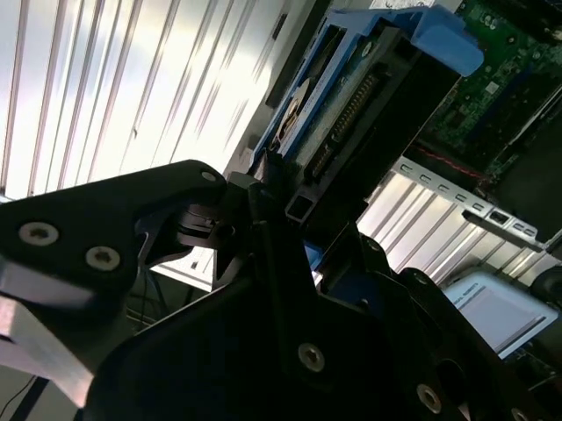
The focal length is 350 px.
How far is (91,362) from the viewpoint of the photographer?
0.060 m

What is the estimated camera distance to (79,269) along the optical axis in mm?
63

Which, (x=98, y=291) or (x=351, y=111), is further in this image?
(x=351, y=111)

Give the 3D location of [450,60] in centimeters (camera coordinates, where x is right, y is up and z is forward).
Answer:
(4.8, 4.2, 9.6)

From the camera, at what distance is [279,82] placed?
44.3 cm

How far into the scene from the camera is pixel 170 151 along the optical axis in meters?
0.504

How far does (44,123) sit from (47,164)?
0.065 meters

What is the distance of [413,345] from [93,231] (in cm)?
7.5

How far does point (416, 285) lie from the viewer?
11.6cm

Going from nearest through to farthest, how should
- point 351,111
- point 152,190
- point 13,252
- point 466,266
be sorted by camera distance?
1. point 13,252
2. point 152,190
3. point 351,111
4. point 466,266

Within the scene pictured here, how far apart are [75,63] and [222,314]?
49.5 centimetres

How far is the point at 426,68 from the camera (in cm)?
10.0

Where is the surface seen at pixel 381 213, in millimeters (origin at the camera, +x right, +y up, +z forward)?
(162, -7, 551)

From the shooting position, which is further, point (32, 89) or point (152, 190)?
point (32, 89)

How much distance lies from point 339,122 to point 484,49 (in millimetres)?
406

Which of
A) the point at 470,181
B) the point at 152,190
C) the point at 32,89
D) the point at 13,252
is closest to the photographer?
the point at 13,252

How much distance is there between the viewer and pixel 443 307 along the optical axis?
0.110 meters

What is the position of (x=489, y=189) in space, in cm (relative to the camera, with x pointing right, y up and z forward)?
(30.4, 2.9, 50.0)

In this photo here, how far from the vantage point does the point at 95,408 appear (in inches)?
1.97

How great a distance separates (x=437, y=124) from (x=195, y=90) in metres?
0.324

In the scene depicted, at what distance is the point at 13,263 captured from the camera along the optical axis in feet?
0.197

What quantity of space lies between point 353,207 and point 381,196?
434 millimetres
